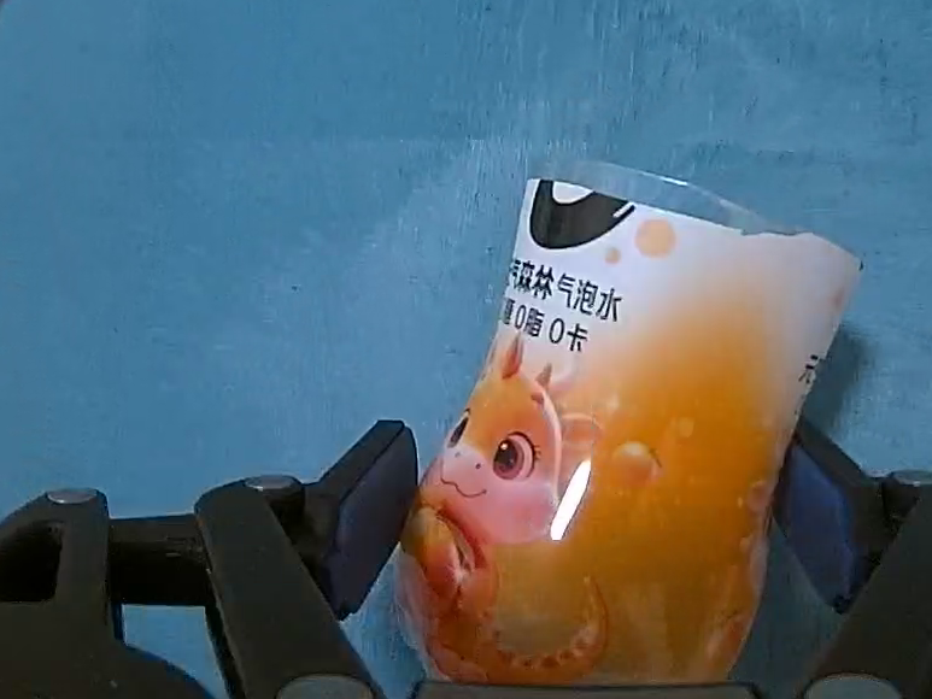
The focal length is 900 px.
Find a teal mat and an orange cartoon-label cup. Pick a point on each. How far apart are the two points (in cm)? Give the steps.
Teal mat: at (329, 158), depth ≈ 21.5 cm
Orange cartoon-label cup: at (620, 435), depth ≈ 10.8 cm
Difference across the image ≈ 8.0 cm
Depth difference = 21.5 - 10.8 = 10.7 cm
Distance = √(difference across the image² + depth difference²) = √(8.0² + 10.7²) = 13.4 cm
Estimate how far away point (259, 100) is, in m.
0.224
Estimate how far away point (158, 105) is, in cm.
23.1
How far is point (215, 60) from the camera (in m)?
0.231
